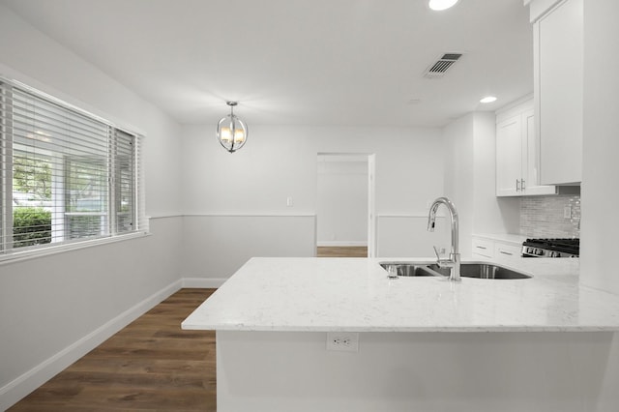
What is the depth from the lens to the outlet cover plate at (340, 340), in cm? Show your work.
Edges: (326, 341), (359, 342)
Physical size across the view ≈ 12.2 cm
Size in pixels = √((359 - 326)² + (342 - 341)²) = 33 px
Focal length ≈ 340 px
Depth = focal length · physical size / size in pixels = 340 · 12.2 / 33 = 125.7 cm
